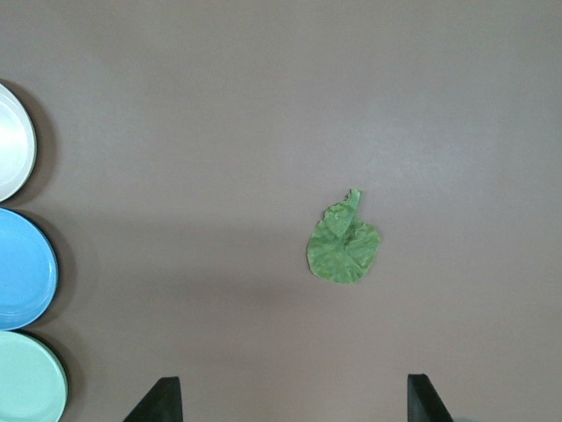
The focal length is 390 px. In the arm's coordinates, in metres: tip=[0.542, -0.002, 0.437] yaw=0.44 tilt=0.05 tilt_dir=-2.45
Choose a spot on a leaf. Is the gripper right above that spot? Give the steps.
Leaf: at (343, 244)
Spot straight below the gripper: (325, 242)
Gap right in the image ≈ 0.029 m
Gap up in the image ≈ -0.002 m
Image right, in the arm's axes = (cos(yaw), sin(yaw)) = (cos(0.44), sin(0.44)) = (0.905, 0.426)
Image up, in the arm's axes = (-sin(yaw), cos(yaw)) = (-0.426, 0.905)
Move = gap right * image right + gap up * image up = 0.029 * (0.905, 0.426) + (-0.002) * (-0.426, 0.905) = (0.027, 0.011) m
New position = tip + move = (0.542, -0.002) + (0.027, 0.011) = (0.569, 0.009) m
Distance to move = sqrt(0.027^2 + 0.011^2) = 0.029 m
Lined up (within 0.02 m)? 0.029 >= 0.02, so no
